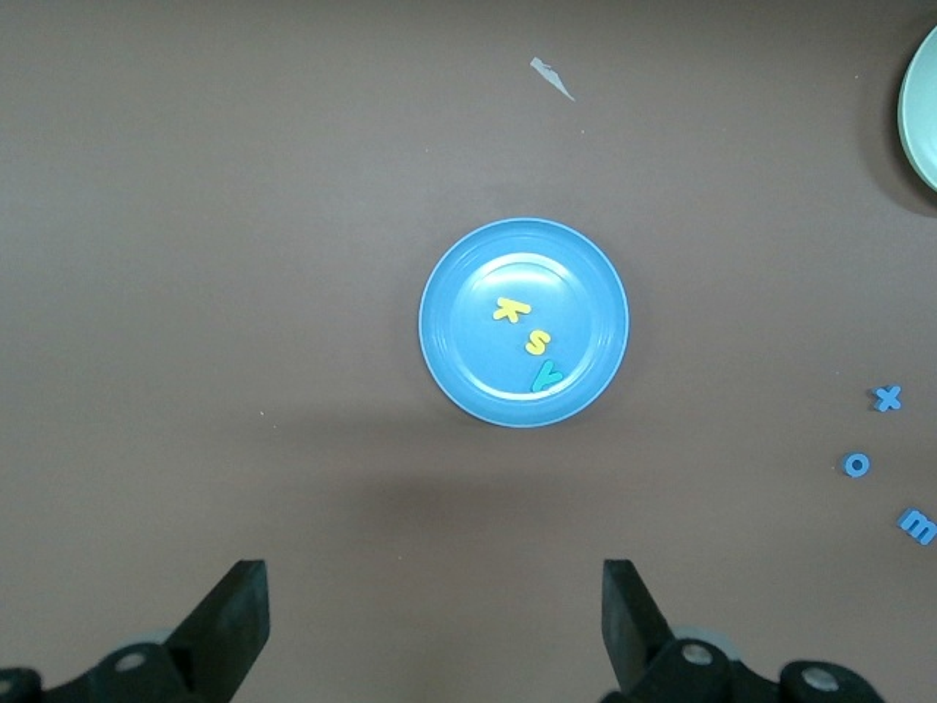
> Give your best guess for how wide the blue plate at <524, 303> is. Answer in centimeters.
It measures about 19.7 centimeters.
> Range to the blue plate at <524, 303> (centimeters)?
About 55.1 centimeters.
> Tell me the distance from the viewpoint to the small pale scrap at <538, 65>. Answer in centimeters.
The small pale scrap at <538, 65> sits about 53.6 centimeters away.
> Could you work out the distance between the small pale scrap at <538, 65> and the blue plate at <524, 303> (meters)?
I'd say 0.227 meters.
